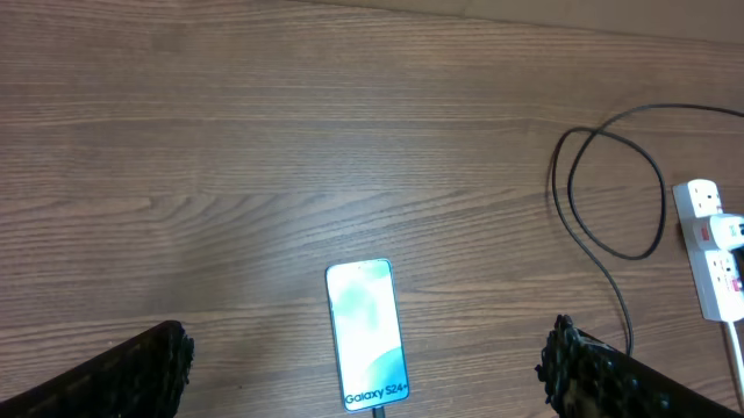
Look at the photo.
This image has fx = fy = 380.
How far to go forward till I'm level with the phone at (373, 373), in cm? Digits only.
22.1
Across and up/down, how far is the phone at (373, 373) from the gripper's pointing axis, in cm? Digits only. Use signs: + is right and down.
0.1, 27.0
